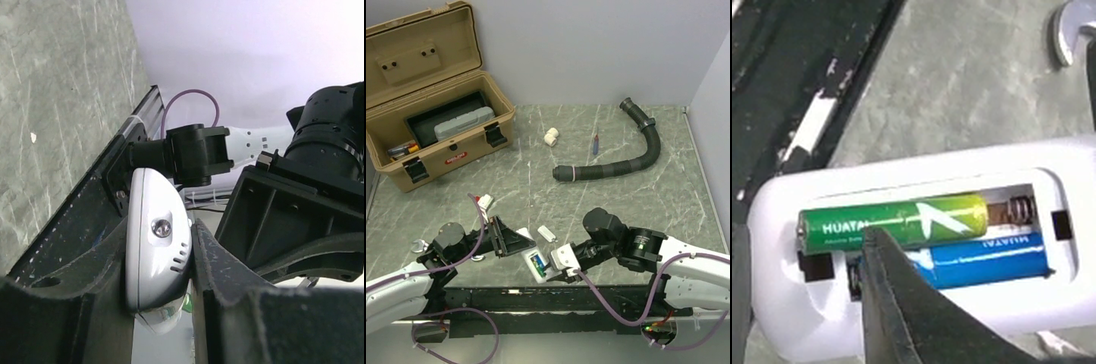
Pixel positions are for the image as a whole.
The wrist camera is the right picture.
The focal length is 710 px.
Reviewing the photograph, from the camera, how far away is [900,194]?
0.162 metres

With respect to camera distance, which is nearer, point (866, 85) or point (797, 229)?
point (797, 229)

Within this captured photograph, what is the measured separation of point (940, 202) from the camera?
0.161 m

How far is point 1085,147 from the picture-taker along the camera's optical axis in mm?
168

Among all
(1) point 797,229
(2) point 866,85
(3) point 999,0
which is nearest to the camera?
(1) point 797,229

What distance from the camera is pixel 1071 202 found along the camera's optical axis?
16.4cm

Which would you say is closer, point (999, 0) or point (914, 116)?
point (914, 116)

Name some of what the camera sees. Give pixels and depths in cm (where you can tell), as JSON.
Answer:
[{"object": "green battery", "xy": [892, 219]}, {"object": "blue battery", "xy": [989, 259], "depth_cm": 16.2}]

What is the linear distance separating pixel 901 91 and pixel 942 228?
0.186 meters

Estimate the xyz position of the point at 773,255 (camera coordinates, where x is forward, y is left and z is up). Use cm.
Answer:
(16.1, 3.3, -1.7)

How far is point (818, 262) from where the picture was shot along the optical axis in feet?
0.525

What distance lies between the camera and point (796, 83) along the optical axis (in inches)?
12.57

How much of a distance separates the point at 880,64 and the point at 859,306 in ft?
0.642

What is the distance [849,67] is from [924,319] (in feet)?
0.816

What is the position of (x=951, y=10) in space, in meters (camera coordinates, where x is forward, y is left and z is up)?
(0.358, -0.018, 0.087)

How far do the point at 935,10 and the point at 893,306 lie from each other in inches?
10.87

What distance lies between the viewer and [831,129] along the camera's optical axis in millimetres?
321

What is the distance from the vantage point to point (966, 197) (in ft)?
0.535
